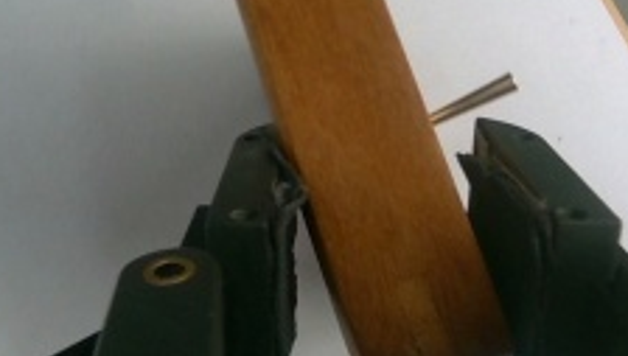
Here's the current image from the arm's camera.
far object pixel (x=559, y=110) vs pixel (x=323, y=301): pixel (x=559, y=110)
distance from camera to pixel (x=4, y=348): 17 cm
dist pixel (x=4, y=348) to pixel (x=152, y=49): 11 cm
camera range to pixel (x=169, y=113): 22 cm
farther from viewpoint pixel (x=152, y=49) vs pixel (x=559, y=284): pixel (x=152, y=49)
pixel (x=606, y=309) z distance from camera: 7 cm
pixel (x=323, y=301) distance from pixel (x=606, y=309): 15 cm
